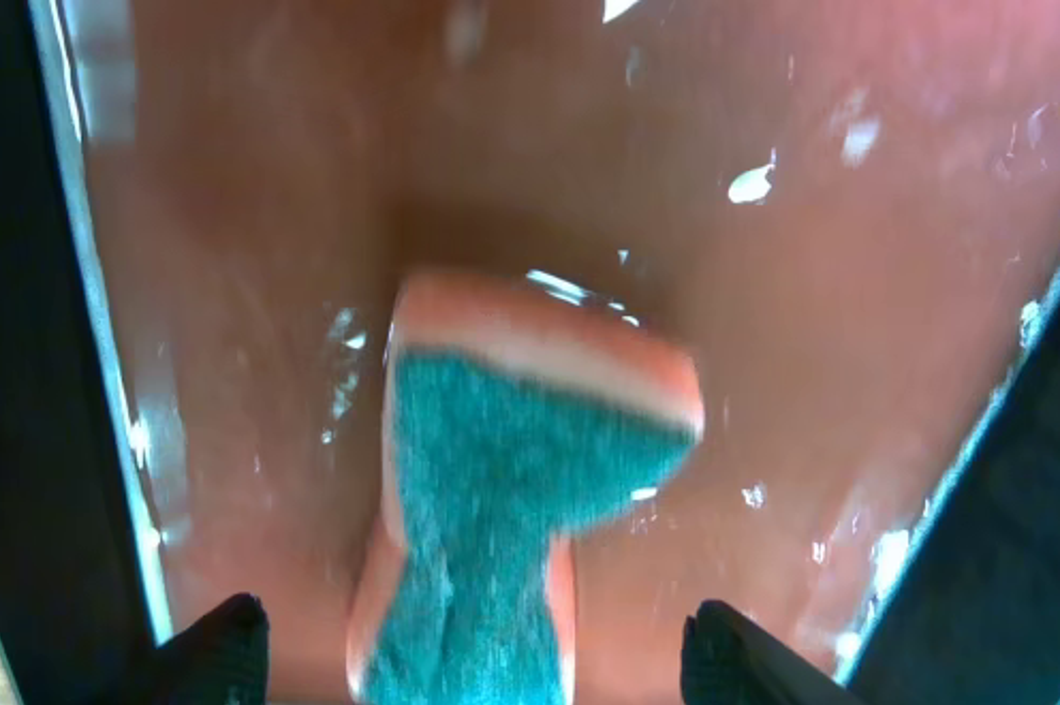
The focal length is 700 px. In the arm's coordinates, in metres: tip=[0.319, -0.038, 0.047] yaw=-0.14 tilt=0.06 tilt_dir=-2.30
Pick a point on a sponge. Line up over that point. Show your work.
Sponge: at (546, 413)
Going straight down, the gripper lands at: (479, 507)
Error right in the picture: about 0.011 m
Error up in the picture: about 0.019 m
Picture right, in the arm's axes = (cos(yaw), sin(yaw)) = (cos(-0.14), sin(-0.14)) = (0.990, -0.140)
Picture up, in the arm's axes = (-sin(yaw), cos(yaw)) = (0.140, 0.990)
Move = error right * picture right + error up * picture up = 0.011 * (0.990, -0.140) + 0.019 * (0.140, 0.990) = (0.014, 0.017) m
Target = tip + move = (0.319, -0.038) + (0.014, 0.017) = (0.333, -0.021) m
Distance to move = sqrt(0.014^2 + 0.017^2) = 0.022 m
Lined up to begin with (within 0.02 m)? 0.022 >= 0.02, so no
